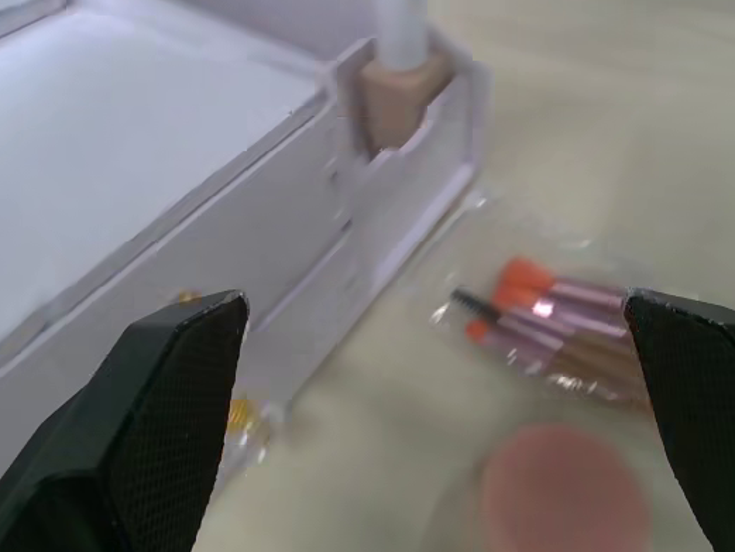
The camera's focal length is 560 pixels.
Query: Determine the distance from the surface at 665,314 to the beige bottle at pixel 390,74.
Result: 18.9 centimeters
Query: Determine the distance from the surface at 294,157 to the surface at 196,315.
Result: 8.6 centimeters
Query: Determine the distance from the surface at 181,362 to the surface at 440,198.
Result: 21.8 centimeters
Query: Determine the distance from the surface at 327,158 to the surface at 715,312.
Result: 11.9 centimeters
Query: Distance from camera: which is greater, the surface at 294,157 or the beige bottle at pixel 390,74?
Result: The beige bottle at pixel 390,74
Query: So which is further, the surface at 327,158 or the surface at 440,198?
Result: The surface at 440,198
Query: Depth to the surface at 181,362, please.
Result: 7.3 centimeters
